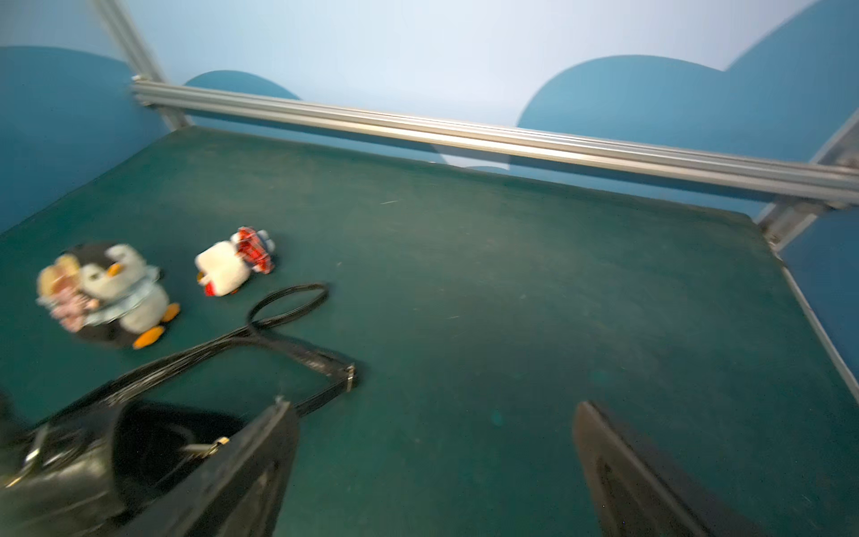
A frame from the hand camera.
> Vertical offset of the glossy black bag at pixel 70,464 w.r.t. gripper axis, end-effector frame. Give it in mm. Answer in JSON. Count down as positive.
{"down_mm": 81}
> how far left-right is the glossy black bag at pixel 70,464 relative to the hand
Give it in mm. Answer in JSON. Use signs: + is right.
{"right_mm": -198}
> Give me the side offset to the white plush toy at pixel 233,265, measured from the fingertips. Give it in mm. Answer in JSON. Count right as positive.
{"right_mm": -256}
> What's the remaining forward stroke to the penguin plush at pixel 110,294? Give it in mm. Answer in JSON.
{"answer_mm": 201}
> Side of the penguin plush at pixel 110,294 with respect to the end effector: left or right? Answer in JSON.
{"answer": "left"}
